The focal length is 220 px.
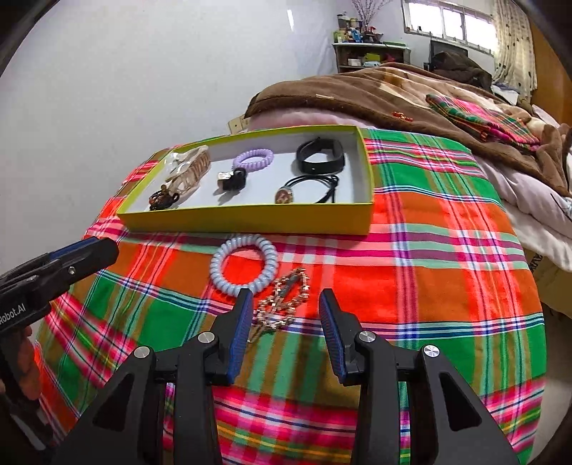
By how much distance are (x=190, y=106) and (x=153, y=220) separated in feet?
3.21

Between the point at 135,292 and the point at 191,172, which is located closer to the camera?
the point at 135,292

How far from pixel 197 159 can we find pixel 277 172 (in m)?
0.10

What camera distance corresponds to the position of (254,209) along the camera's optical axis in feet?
0.54

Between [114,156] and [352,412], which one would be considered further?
[114,156]

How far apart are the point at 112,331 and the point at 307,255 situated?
191mm

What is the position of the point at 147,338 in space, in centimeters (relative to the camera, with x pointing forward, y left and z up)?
(13.6, 10.8, -7.8)

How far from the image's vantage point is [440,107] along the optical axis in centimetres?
43.6

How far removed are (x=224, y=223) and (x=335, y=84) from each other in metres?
0.51

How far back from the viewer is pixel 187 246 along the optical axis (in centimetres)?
19.5

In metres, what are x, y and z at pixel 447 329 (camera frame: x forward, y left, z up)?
(0.103, -0.103, -0.057)

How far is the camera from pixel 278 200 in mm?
196

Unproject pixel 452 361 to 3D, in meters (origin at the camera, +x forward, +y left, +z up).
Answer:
(0.090, -0.103, -0.075)

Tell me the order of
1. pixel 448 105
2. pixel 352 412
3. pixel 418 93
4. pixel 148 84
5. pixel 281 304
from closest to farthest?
pixel 352 412 → pixel 281 304 → pixel 448 105 → pixel 418 93 → pixel 148 84

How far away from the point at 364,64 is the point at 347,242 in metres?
2.35

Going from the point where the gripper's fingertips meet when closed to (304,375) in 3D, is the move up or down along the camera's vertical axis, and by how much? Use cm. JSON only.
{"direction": "down", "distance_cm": 4.2}

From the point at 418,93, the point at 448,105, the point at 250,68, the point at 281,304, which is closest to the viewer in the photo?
the point at 281,304

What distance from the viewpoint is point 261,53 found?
102.1cm

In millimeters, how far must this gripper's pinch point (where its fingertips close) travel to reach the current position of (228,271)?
60

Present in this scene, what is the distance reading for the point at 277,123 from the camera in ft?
1.50

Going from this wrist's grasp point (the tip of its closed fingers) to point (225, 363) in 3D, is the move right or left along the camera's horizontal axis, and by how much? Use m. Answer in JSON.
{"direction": "left", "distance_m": 0.022}

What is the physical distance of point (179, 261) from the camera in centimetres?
18.4

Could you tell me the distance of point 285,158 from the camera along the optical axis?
10.36 inches

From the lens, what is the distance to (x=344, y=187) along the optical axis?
0.21 meters

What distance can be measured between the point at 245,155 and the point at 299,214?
0.17 meters

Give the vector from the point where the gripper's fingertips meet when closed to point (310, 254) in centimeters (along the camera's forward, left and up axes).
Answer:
(3.7, -1.8, 2.6)
